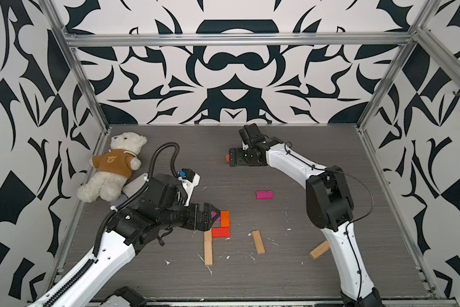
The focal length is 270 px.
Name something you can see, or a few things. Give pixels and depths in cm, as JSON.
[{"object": "magenta block", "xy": [260, 194], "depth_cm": 100.0}, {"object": "red block", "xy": [223, 232], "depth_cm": 91.3}, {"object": "white teddy bear brown shirt", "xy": [114, 167], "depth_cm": 99.6}]
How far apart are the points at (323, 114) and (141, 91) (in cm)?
81.2
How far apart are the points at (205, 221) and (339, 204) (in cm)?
31.8
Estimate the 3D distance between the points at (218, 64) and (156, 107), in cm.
34.6
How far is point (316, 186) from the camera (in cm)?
61.0
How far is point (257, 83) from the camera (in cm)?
111.6
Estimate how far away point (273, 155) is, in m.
0.758
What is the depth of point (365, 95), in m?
1.154
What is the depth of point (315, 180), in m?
0.618
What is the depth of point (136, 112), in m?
1.217
